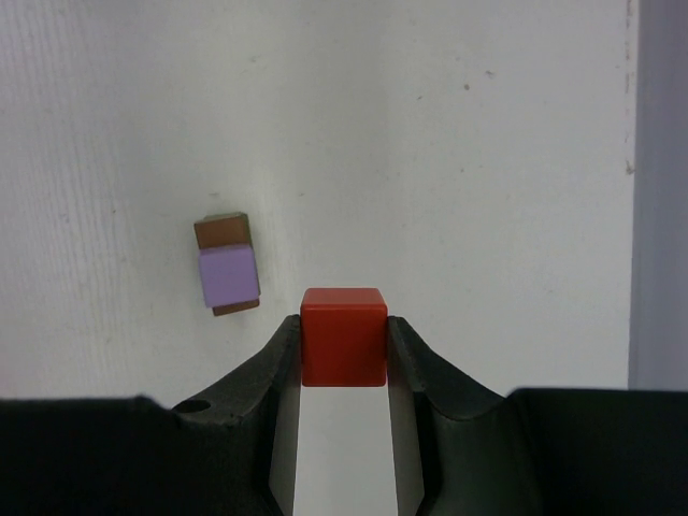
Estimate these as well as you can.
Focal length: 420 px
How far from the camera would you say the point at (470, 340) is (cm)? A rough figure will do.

about 39 cm

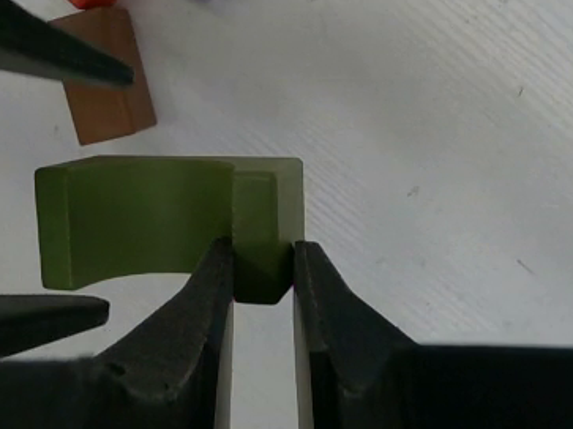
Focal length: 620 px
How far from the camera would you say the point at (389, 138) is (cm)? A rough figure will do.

about 29 cm

